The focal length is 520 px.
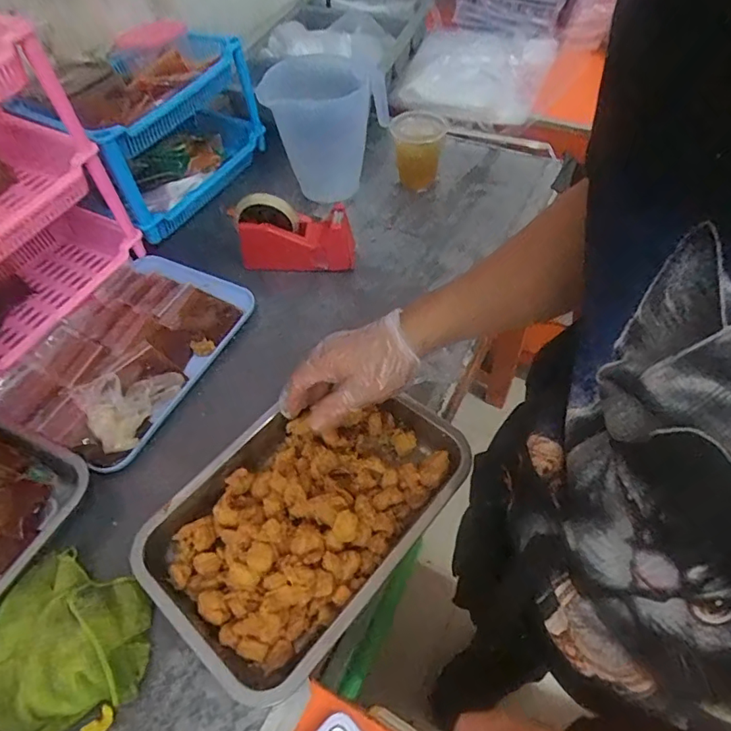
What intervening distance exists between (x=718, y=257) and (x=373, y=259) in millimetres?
597

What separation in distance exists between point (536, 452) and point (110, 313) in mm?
583

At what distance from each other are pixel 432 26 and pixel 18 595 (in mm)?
1247

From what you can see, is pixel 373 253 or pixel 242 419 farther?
pixel 373 253

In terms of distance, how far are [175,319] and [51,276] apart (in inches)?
9.21

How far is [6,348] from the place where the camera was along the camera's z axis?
689 mm

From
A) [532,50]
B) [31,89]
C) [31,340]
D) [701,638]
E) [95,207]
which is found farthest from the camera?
[532,50]

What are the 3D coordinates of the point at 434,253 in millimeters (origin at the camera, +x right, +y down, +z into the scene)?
(105, -169, 781)

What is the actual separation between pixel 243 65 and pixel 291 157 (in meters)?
0.190

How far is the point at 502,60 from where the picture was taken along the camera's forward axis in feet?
3.420

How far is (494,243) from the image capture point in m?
0.796

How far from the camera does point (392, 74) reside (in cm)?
104.1

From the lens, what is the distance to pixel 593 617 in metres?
0.341

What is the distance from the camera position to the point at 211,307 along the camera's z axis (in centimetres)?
71.5

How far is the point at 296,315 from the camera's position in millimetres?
710

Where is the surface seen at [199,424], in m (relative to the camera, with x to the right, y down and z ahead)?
(-0.202, 0.072, 0.628)

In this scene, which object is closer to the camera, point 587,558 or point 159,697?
point 587,558

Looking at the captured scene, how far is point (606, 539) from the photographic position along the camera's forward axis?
31.0cm

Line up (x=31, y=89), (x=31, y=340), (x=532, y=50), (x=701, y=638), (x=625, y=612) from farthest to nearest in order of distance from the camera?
1. (x=532, y=50)
2. (x=31, y=340)
3. (x=31, y=89)
4. (x=625, y=612)
5. (x=701, y=638)

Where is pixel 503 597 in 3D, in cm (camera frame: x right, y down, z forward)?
(35.5, 59.8, 132.8)

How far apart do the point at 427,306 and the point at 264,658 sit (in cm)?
34.9

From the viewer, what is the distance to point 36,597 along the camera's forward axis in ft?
1.660

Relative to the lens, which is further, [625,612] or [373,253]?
[373,253]
